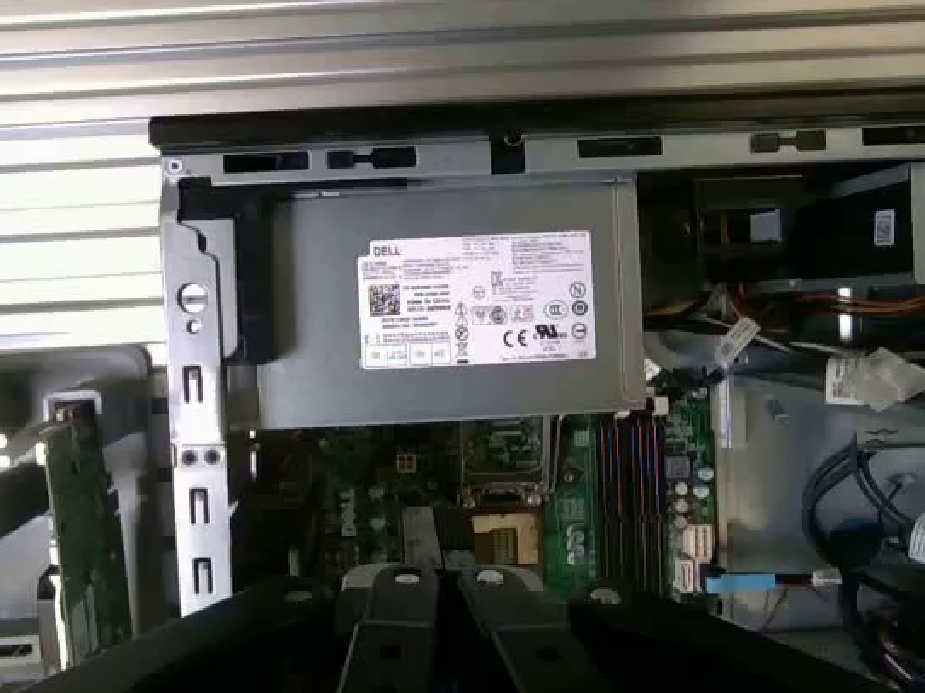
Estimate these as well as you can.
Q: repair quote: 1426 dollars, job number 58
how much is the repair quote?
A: The repair quote is 1426 dollars.
Q: The length of the power supply at (431, 320) is what? Answer in centimeters.
A: about 12.2 cm
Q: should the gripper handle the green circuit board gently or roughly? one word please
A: gently
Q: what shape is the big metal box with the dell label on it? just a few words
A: a flat rectangular box
Q: For a two-finger grasp, how wide is the power supply at (431, 320)? Answer in centimeters.
A: about 7.5 cm
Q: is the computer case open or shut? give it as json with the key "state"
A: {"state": "open"}
